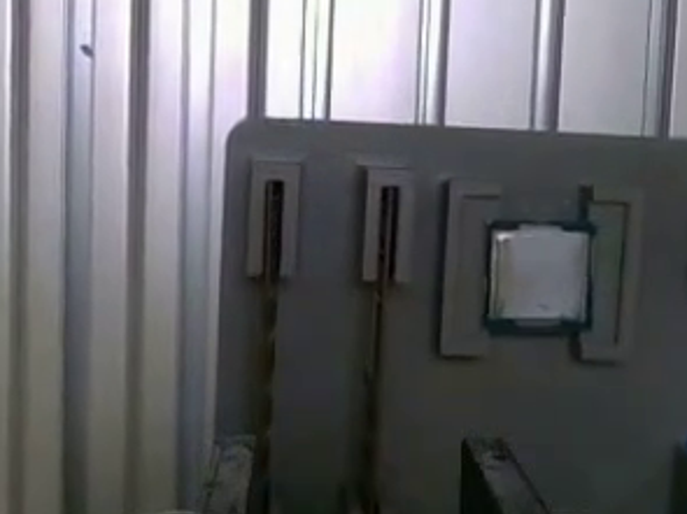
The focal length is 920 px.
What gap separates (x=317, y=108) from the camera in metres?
0.309

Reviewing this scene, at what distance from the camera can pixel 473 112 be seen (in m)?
0.313

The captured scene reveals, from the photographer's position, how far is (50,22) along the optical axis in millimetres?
298

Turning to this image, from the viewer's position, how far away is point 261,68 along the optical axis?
0.306m

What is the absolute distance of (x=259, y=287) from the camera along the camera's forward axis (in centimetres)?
30.6

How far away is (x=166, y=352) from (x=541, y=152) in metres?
0.144

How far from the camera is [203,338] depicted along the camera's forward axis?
317mm

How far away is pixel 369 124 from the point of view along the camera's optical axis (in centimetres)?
30.5

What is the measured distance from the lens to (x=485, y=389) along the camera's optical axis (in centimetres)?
31.8

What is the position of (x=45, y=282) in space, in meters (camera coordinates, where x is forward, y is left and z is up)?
(0.309, 0.102, -0.009)

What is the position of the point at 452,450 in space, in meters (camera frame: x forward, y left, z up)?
(0.320, -0.037, -0.066)

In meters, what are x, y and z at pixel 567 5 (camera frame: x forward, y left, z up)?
(0.312, -0.076, 0.085)

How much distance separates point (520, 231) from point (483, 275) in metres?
0.019

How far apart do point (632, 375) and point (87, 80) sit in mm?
211

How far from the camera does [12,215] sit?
0.305 meters

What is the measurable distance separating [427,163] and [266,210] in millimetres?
58

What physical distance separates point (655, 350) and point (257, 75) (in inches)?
6.49

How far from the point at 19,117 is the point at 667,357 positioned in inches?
9.24
